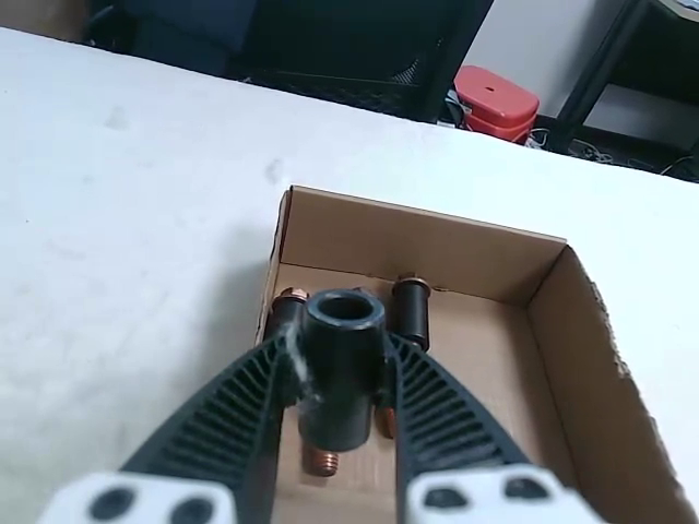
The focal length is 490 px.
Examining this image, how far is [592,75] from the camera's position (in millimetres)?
2083

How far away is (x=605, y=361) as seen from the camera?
9.06 inches

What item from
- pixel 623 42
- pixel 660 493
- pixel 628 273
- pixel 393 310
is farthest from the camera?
pixel 623 42

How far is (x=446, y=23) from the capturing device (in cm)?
62.2

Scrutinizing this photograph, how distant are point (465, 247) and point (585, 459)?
11.9cm

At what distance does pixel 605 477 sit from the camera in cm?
21.5

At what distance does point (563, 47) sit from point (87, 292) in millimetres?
2230

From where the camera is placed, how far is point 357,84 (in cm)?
67.7

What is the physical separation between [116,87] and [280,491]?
1.092 ft

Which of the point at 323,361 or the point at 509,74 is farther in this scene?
the point at 509,74

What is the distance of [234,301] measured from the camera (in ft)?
0.839

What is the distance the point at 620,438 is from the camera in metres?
0.212

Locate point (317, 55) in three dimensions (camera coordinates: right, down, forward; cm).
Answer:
(-5.3, -26.0, 62.1)

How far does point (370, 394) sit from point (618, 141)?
270.6 centimetres

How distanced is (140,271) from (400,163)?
22.0 centimetres

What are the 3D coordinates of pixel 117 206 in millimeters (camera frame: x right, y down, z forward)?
(-141, -32, 287)

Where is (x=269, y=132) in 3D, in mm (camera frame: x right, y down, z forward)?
(-71, -101, 385)

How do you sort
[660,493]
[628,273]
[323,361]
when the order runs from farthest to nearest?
[628,273] → [660,493] → [323,361]

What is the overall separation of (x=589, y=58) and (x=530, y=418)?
7.324 feet

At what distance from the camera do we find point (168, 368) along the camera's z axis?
22.0cm

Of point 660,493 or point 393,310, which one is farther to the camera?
point 393,310

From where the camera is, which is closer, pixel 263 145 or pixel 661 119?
pixel 263 145

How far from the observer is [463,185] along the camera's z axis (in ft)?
1.296
